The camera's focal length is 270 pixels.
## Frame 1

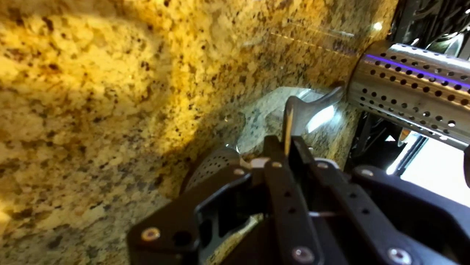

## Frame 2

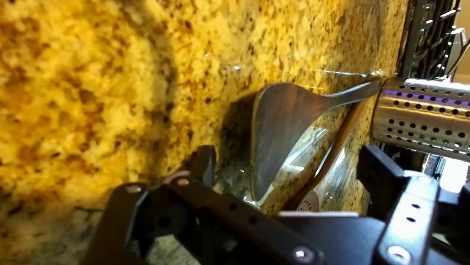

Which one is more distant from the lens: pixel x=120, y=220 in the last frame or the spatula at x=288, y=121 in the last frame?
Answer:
The spatula at x=288, y=121 in the last frame.
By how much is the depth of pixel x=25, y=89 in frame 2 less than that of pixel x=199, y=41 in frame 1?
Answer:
4.4 in.
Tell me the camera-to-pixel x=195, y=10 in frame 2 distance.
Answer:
5.0 in.
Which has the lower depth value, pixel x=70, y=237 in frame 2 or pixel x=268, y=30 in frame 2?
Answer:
Pixel x=70, y=237 in frame 2.
